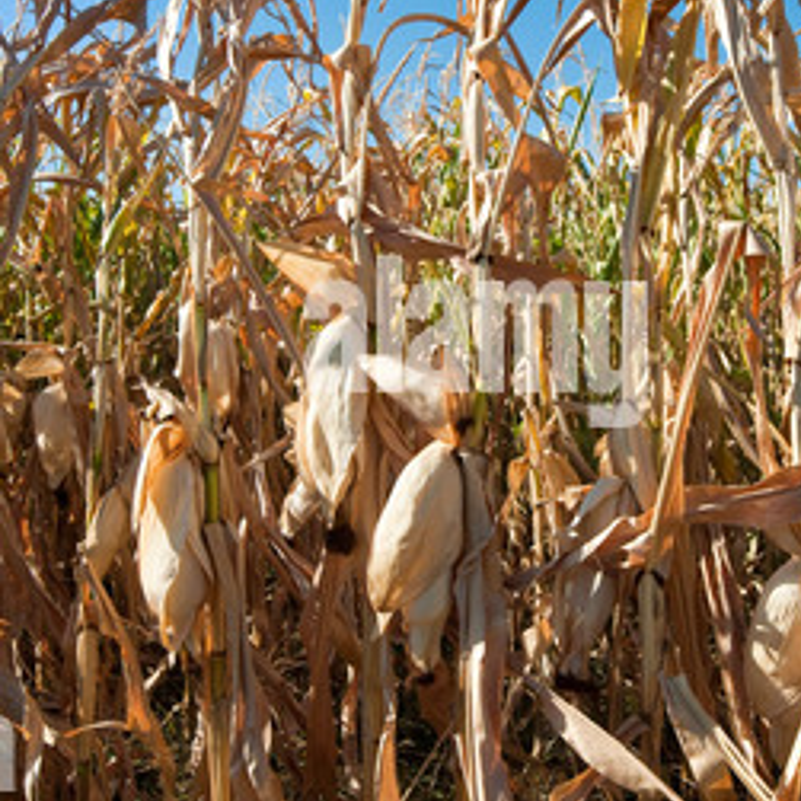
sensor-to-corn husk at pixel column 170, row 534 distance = 2.1 m
